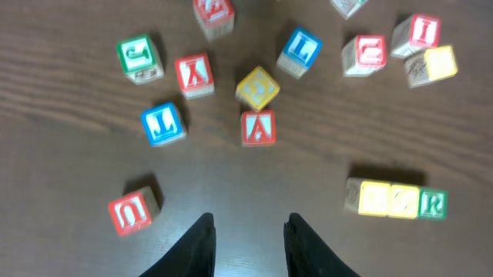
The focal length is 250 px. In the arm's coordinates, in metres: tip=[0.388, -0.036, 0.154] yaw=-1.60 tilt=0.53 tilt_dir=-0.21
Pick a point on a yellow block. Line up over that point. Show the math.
Yellow block: at (259, 88)
Where the gripper would land: (229, 181)
Error right in the image ≈ 0.024 m
Error up in the image ≈ 0.090 m
Image right, in the arm's axes = (cos(yaw), sin(yaw)) = (cos(-1.60), sin(-1.60)) = (-0.029, -1.000)
Image up, in the arm's axes = (-sin(yaw), cos(yaw)) = (1.000, -0.029)
Move = error right * image right + error up * image up = 0.024 * (-0.029, -1.000) + 0.090 * (1.000, -0.029) = (0.089, -0.027) m
Target = tip + move = (0.388, -0.036) + (0.089, -0.027) = (0.477, -0.063) m
Distance to move = sqrt(0.089^2 + (-0.027)^2) = 0.093 m
Lined up to begin with (within 0.02 m)? 0.093 >= 0.02, so no
